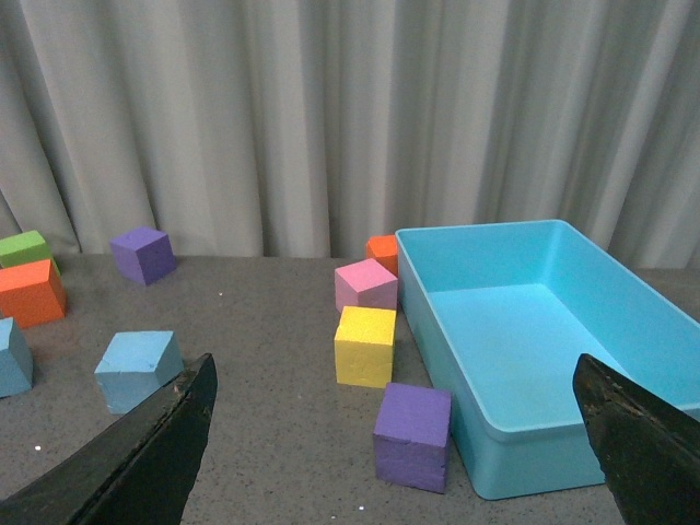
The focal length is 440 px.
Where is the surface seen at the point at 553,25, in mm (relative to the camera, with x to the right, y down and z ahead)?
(267, -318, 566)

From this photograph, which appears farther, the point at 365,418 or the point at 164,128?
the point at 164,128

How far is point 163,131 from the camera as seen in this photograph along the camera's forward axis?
0.639 meters

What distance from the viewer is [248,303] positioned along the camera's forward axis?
604mm

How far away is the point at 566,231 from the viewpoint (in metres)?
0.584

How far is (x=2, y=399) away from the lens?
457mm

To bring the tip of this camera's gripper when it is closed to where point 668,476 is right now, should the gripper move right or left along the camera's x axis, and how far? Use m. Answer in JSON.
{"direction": "right", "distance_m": 0.046}

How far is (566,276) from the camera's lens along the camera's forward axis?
585mm

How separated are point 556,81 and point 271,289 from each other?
19.22 inches

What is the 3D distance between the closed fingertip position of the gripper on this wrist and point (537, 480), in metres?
0.319

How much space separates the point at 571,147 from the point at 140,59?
2.003 feet

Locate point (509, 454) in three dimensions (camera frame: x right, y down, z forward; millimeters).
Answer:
(115, 136, 314)

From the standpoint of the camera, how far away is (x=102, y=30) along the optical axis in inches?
22.03

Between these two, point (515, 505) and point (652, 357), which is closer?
point (515, 505)

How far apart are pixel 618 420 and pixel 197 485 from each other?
377 mm

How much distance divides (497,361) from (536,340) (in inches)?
2.71

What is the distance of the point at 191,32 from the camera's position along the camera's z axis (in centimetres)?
54.0

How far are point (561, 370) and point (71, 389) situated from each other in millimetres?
539

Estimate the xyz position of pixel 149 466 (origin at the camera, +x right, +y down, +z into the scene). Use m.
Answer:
(-0.034, 0.033, 0.072)

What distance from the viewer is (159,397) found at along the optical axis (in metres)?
0.082

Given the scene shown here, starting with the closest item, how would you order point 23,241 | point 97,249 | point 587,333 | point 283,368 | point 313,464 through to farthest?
point 313,464, point 283,368, point 587,333, point 23,241, point 97,249

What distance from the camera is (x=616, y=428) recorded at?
0.279ft

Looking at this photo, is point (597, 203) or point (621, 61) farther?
point (597, 203)

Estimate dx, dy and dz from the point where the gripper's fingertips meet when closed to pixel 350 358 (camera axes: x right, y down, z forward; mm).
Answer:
(-8, 71, 351)

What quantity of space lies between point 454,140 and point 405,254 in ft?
0.746

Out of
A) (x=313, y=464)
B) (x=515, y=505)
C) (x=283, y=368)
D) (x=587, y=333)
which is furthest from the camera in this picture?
(x=587, y=333)

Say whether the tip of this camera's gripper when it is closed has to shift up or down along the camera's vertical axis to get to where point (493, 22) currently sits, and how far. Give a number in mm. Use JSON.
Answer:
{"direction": "up", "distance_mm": 327}
